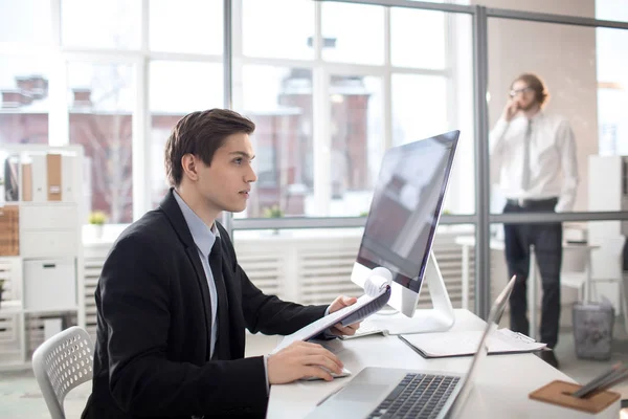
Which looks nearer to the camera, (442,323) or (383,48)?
(442,323)

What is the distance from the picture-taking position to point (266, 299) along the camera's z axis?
1532mm

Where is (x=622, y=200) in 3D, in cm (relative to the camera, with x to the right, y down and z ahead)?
(183, -5, 319)

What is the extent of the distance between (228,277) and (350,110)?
3.39 m

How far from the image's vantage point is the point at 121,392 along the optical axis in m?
0.99

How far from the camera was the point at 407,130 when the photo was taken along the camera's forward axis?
4.35 m

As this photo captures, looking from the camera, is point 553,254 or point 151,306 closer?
point 151,306

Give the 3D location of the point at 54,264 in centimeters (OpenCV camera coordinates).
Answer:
(-177, 38, 367)

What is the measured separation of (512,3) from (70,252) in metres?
3.29

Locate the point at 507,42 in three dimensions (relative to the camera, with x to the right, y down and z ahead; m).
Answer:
(1.08, -0.94, 3.02)

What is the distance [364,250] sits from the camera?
5.29 ft

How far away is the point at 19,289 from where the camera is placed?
373cm

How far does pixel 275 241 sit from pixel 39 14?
2.76m

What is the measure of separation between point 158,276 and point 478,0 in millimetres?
3528

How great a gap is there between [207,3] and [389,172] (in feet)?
10.9

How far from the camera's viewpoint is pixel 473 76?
9.37ft

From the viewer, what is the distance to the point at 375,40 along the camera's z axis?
4285mm

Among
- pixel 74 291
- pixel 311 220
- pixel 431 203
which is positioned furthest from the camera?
pixel 74 291

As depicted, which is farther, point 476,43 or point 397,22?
point 397,22

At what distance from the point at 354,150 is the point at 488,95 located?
1.85 meters

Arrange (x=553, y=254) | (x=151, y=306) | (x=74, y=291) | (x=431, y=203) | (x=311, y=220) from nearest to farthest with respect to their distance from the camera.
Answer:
1. (x=151, y=306)
2. (x=431, y=203)
3. (x=311, y=220)
4. (x=553, y=254)
5. (x=74, y=291)

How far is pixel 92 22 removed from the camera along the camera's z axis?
4.27m

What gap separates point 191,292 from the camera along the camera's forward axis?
1160mm
